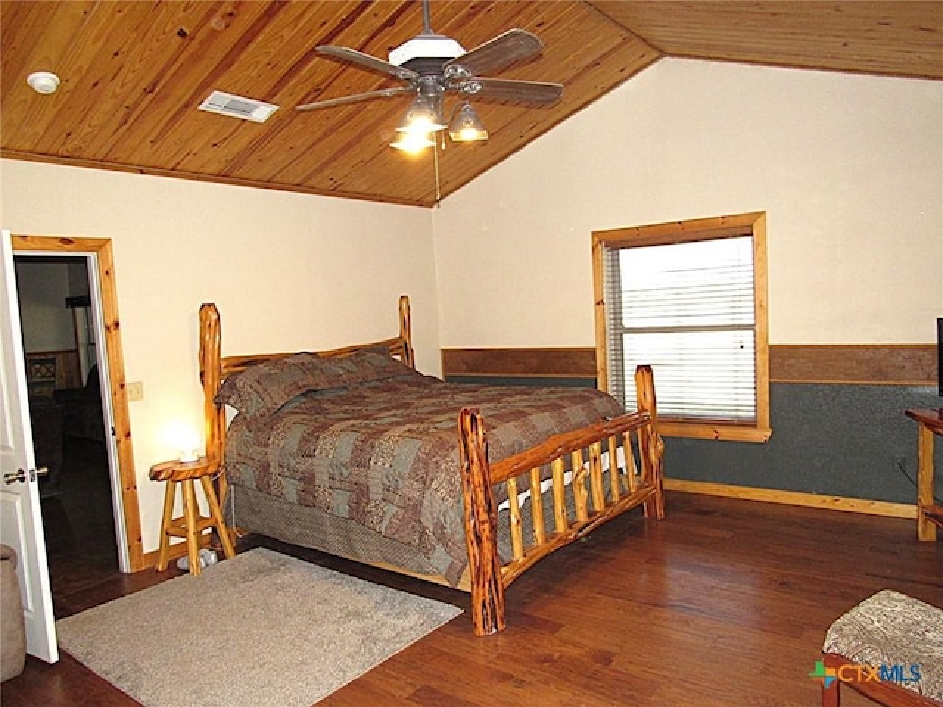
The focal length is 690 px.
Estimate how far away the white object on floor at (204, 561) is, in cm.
420.7
